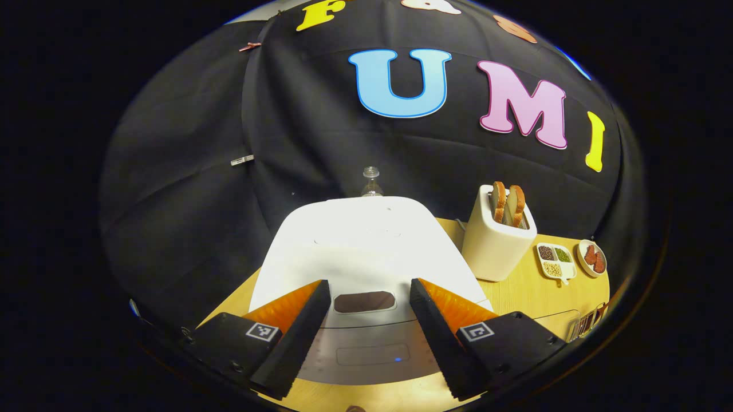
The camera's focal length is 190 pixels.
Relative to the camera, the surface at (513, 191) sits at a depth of 28.7 cm.
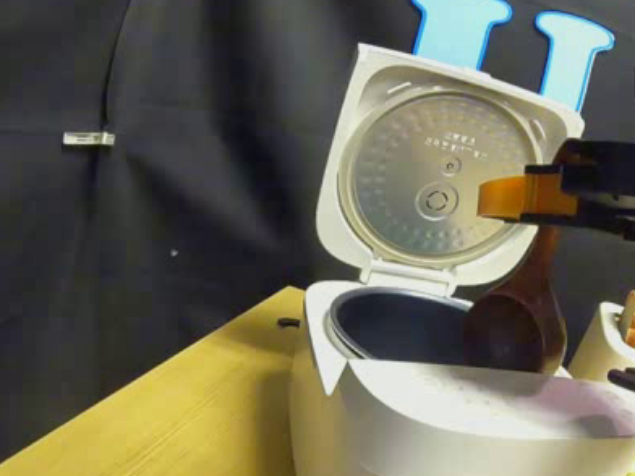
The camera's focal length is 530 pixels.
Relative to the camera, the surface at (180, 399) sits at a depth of 49.7 cm.
